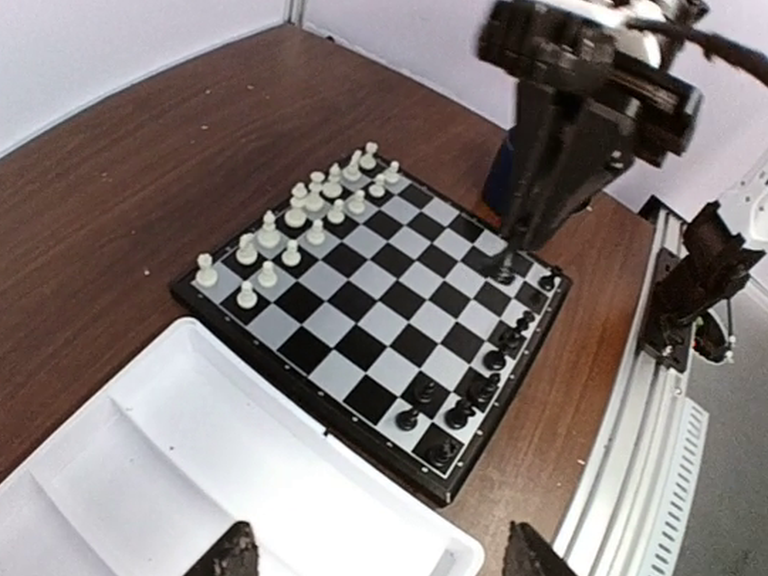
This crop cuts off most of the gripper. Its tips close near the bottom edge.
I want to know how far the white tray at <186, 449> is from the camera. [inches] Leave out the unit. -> 12.3
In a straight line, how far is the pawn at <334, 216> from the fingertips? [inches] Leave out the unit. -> 15.1
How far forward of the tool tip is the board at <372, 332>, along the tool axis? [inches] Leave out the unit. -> 11.1
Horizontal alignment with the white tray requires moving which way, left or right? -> left
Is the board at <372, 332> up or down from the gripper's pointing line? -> down
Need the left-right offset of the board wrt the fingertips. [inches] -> left: 0.3
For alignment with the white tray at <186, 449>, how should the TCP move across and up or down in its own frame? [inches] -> left: 5.5, then down: 5.5
